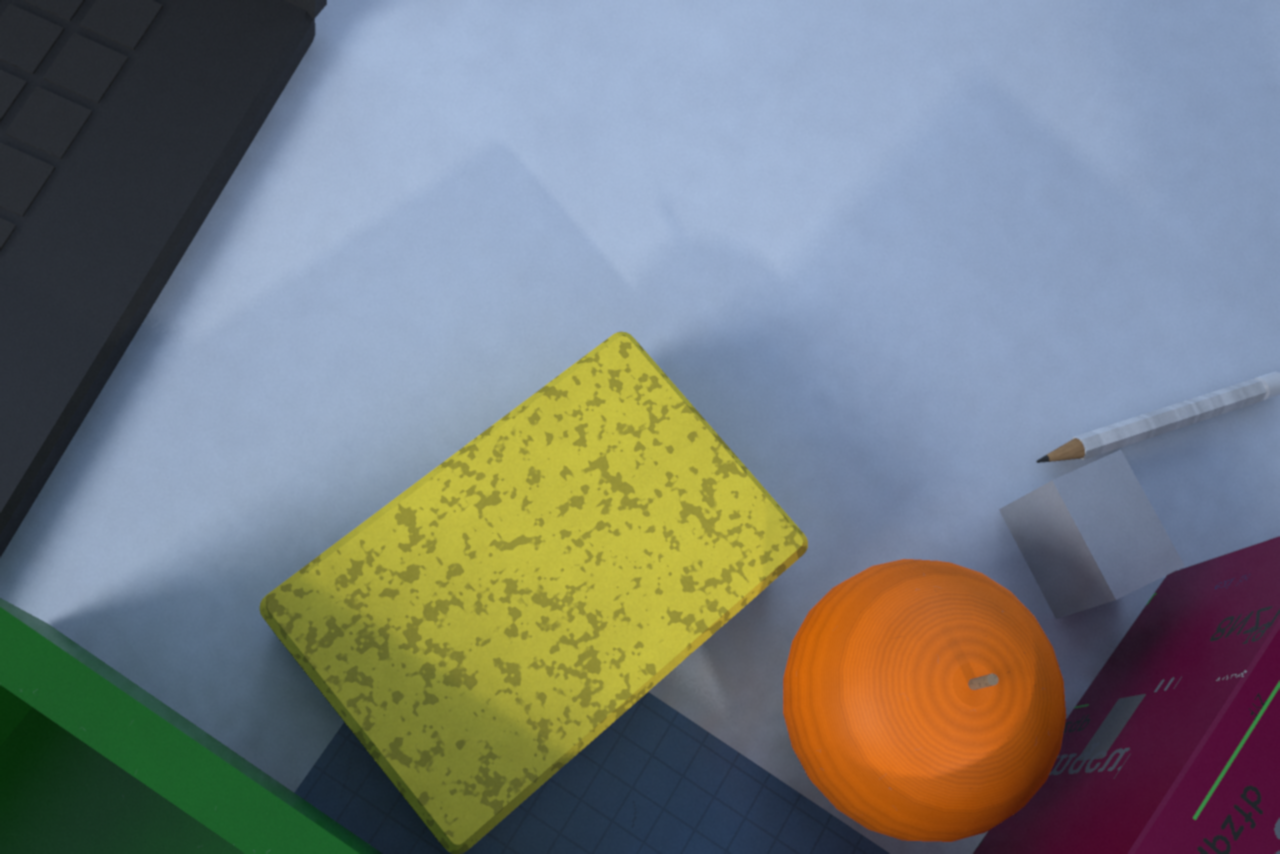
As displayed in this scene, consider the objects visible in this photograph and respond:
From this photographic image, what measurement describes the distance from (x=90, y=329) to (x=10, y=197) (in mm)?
42

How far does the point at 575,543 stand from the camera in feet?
1.00

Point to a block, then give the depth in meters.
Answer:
[1091,536], 0.331 meters

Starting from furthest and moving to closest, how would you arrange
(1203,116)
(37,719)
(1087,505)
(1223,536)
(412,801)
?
(1203,116) > (1223,536) > (1087,505) > (37,719) > (412,801)

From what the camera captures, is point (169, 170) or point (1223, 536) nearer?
point (169, 170)

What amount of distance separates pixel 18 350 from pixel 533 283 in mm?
135

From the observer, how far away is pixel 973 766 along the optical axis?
0.28 meters

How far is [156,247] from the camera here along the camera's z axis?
33.4cm

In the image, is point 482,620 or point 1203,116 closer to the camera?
point 482,620

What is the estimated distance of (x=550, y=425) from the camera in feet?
1.02

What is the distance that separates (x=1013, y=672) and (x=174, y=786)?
0.587ft

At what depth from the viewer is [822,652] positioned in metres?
0.30

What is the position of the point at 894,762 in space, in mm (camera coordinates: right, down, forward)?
(57, 75, 282)

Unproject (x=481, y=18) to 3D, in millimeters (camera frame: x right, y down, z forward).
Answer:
(-48, -124, 385)

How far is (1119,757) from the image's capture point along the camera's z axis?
0.30 meters

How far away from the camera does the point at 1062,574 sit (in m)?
0.35

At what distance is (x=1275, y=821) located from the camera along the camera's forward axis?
0.883 ft

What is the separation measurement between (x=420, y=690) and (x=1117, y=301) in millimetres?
245
